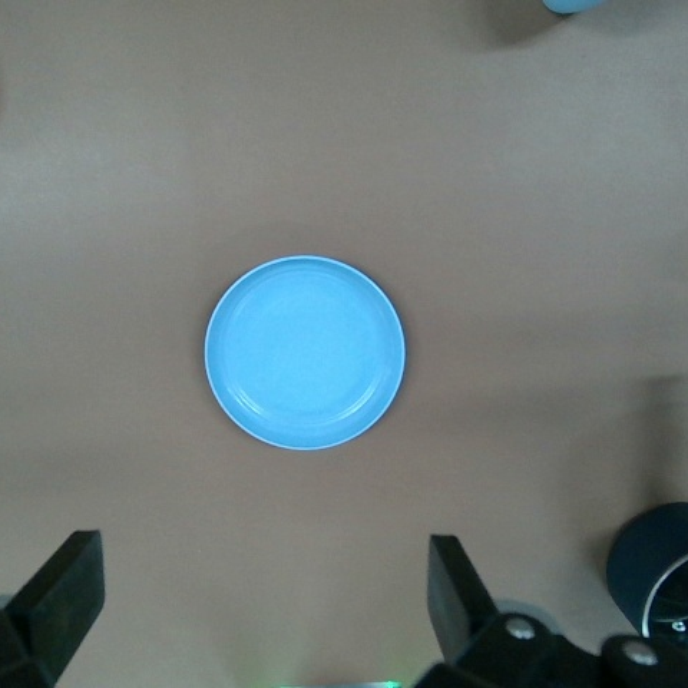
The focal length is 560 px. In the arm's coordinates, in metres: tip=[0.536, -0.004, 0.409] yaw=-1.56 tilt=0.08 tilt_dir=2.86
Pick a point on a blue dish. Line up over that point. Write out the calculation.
Blue dish: pixel (304, 354)
Where the gripper would land: (301, 327)
Gap right in the image ≈ 0.003 m
Gap up in the image ≈ -0.029 m
Image right, in the arm's axes = (cos(yaw), sin(yaw)) = (cos(-1.56), sin(-1.56)) = (0.011, -1.000)
Image up, in the arm's axes = (-sin(yaw), cos(yaw)) = (1.000, 0.011)
Move = gap right × image right + gap up × image up = 0.003 × (0.011, -1.000) + (-0.029) × (1.000, 0.011) = (-0.029, -0.003) m
Goal = tip + move = (0.536, -0.004) + (-0.029, -0.003) = (0.507, -0.007) m
Distance to move = √((-0.029)² + (-0.003)²) = 0.029 m
Lined up already (within 0.02 m)? 0.029 ≥ 0.02, so no
